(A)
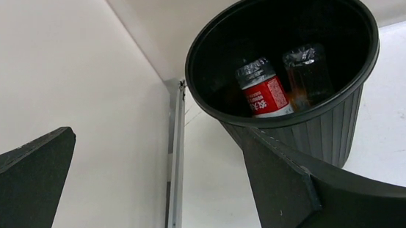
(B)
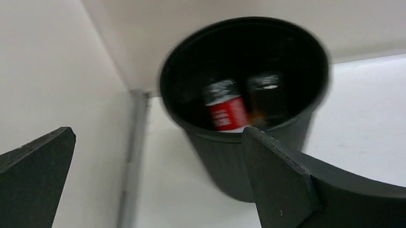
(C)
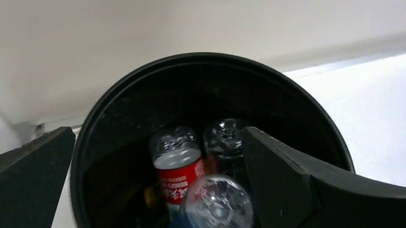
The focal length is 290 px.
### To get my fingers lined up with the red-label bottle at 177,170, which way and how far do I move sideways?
1.2 centimeters right.

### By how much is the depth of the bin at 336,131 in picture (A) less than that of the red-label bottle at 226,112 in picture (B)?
14.6 centimeters.

